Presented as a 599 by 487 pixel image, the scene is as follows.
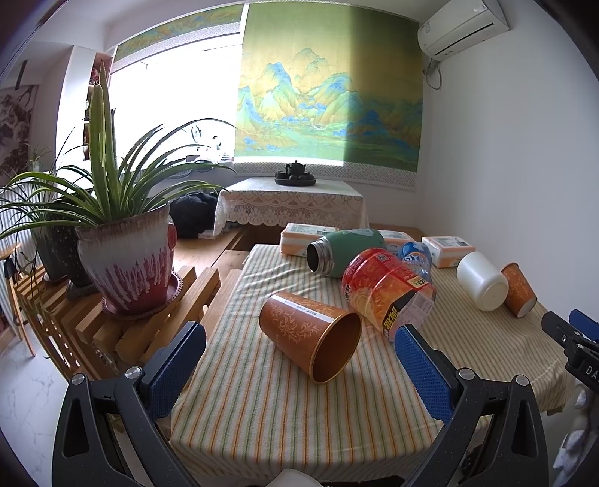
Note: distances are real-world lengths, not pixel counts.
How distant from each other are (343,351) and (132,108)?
2978 mm

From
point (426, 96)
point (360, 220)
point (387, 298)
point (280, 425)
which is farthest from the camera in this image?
point (426, 96)

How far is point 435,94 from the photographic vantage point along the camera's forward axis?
1.266 m

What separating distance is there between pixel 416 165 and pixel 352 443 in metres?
1.937

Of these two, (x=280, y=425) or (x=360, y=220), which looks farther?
(x=360, y=220)

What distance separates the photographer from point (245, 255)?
45.84 inches

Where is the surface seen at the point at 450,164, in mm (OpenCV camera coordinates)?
(1039, -630, 1262)

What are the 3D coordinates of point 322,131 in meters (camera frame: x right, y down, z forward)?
(0.158, -0.928, 1.548)

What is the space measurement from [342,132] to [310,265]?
153.0 centimetres

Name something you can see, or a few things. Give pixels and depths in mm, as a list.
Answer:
- potted plant [127, 259]: 219 mm
- green flask [341, 251]: 344 mm
- orange patterned cup [311, 333]: 177 mm
- striped tablecloth [262, 412]: 161 mm

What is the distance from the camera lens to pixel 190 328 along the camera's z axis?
0.310 ft

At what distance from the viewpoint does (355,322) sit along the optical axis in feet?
0.698

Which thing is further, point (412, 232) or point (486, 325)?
point (412, 232)

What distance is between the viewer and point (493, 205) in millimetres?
880

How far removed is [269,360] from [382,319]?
126mm

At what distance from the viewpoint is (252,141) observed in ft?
5.228

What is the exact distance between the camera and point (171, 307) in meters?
0.306

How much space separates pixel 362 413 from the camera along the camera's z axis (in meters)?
0.163
